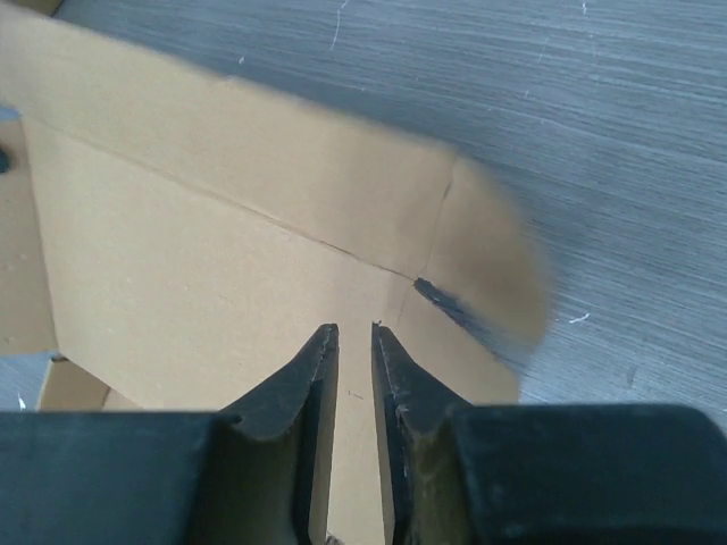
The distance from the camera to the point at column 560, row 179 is 11 inches.
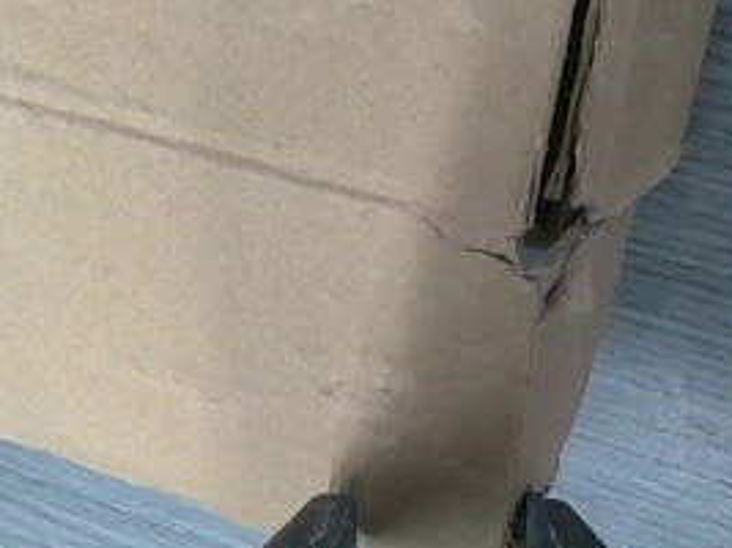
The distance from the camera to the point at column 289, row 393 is 6 inches.
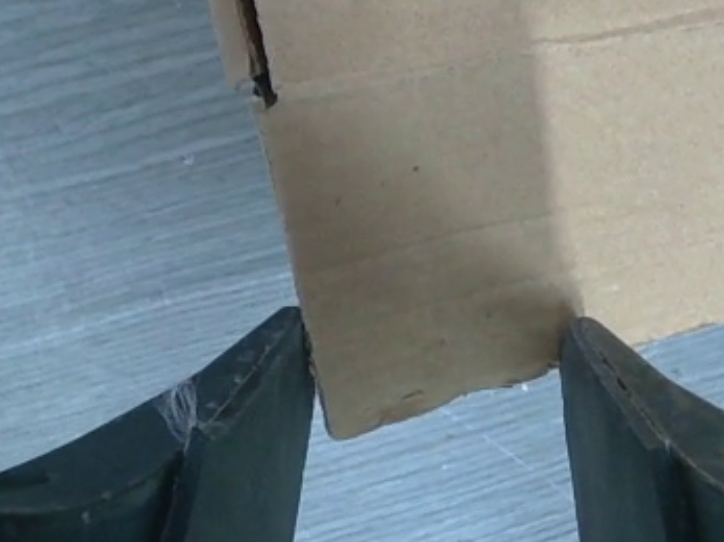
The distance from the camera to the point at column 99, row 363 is 8 inches.
